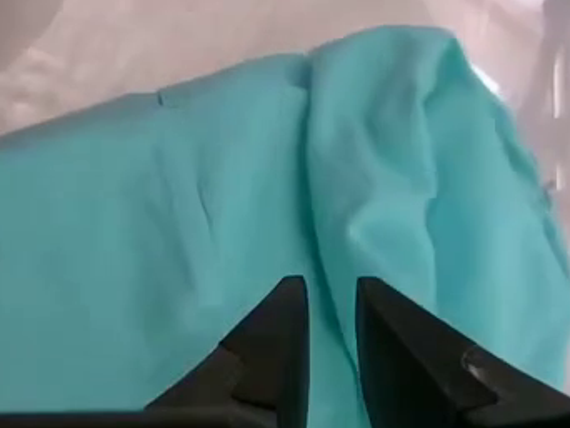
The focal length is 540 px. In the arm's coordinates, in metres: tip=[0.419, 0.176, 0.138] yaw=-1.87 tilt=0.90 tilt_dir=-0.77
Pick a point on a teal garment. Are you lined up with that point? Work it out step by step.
Teal garment: at (22, 278)
Going straight down, the gripper lands at: (143, 375)
Offset right in the picture ≈ -0.051 m
Offset up in the picture ≈ 0.027 m
Picture right, in the arm's axes = (cos(yaw), sin(yaw)) = (cos(-1.87), sin(-1.87)) = (-0.295, -0.956)
Picture up, in the arm's axes = (-sin(yaw), cos(yaw)) = (0.956, -0.295)
Move = offset right × picture right + offset up × picture up = -0.051 × (-0.295, -0.956) + 0.027 × (0.956, -0.295) = (0.041, 0.041) m
Target = tip + move = (0.419, 0.176) + (0.041, 0.041) = (0.460, 0.217) m
Distance to move = √(0.041² + 0.041²) = 0.058 m
Lined up (within 0.02 m)? 0.058 ≥ 0.02, so no
